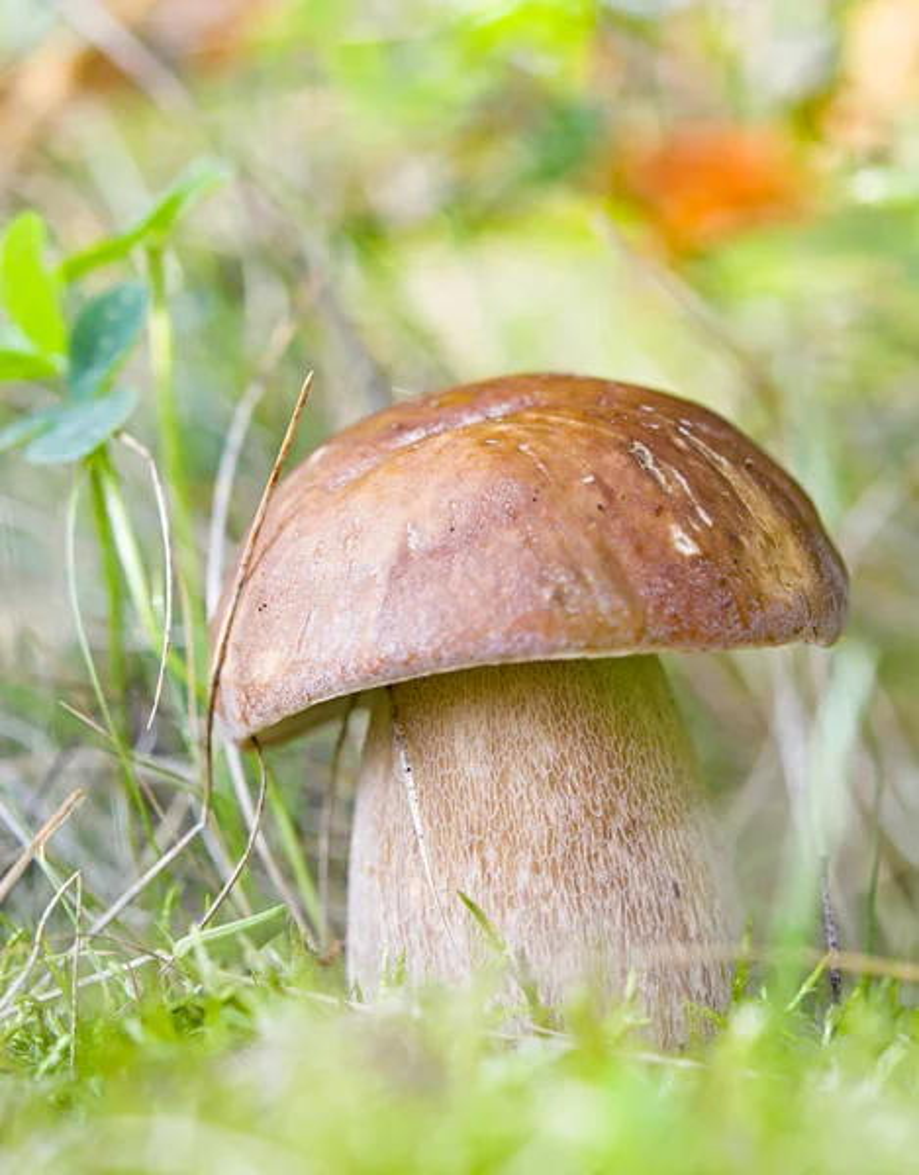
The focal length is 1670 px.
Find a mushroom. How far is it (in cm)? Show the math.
Location: (526, 668)
Endpoints: (526, 380), (543, 997)
Size in pixels = √((543 - 526)² + (997 - 380)²) = 617 px
Actual size ≈ 9.8 cm
Distance from the camera = focal length · actual size / size in pixels = 1670 · 9.8 / 617 = 26.5 cm
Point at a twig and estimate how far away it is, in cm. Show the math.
Location: (216, 682)
Endpoints: (102, 929), (310, 373)
Size in pixels = √((310 - 102)² + (929 - 373)²) = 594 px
Actual size ≈ 9.7 cm
Distance from the camera = focal length · actual size / size in pixels = 1670 · 9.7 / 594 = 27.3 cm
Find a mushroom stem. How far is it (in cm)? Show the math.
Location: (541, 837)
Endpoints: (365, 751), (725, 931)
Size in pixels = √((725 - 365)² + (931 - 751)²) = 402 px
Actual size ≈ 6.6 cm
Distance from the camera = focal length · actual size / size in pixels = 1670 · 6.6 / 402 = 27.4 cm
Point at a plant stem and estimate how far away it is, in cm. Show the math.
Location: (171, 416)
Endpoints: (151, 247), (194, 596)
Size in pixels = √((194 - 151)² + (596 - 247)²) = 352 px
Actual size ≈ 6.9 cm
Distance from the camera = focal length · actual size / size in pixels = 1670 · 6.9 / 352 = 32.7 cm
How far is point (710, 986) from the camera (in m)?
0.27
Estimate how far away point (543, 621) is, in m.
0.24
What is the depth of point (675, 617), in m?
0.24
